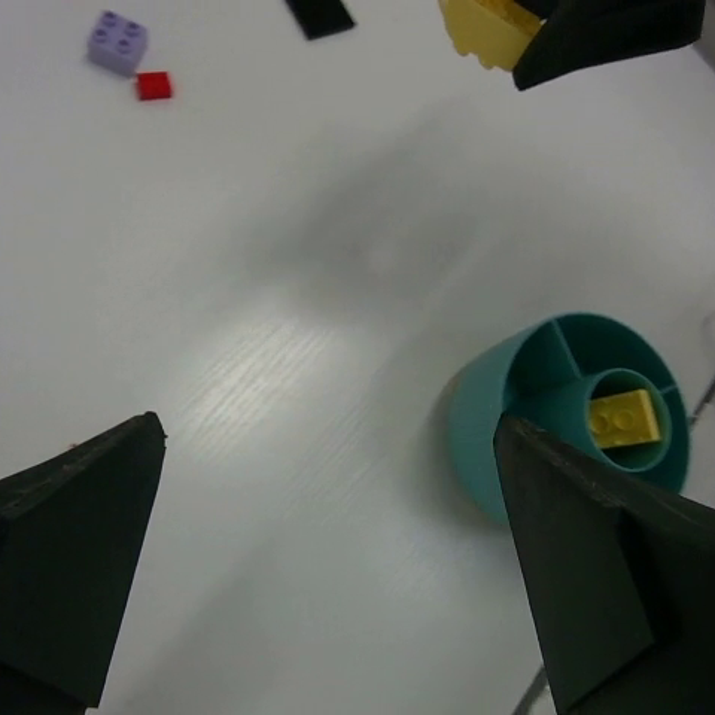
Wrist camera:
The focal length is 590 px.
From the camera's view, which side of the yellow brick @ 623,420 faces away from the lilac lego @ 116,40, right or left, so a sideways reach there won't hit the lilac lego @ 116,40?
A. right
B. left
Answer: A.
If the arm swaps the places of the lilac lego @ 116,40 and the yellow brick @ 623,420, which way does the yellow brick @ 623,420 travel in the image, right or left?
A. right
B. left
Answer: B.
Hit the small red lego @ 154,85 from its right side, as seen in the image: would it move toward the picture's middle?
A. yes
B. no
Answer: B.
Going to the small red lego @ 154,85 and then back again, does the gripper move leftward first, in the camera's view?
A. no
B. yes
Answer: B.
